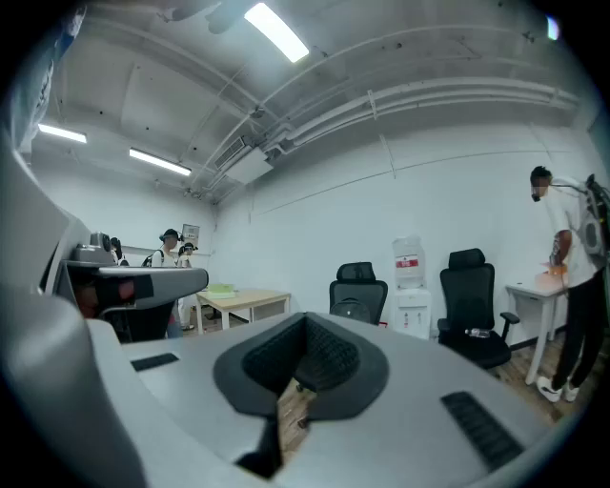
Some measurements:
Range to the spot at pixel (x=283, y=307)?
63.3 inches
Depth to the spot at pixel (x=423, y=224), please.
39.0 inches
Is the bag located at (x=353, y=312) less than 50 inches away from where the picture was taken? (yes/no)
yes
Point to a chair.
(x=357, y=285)
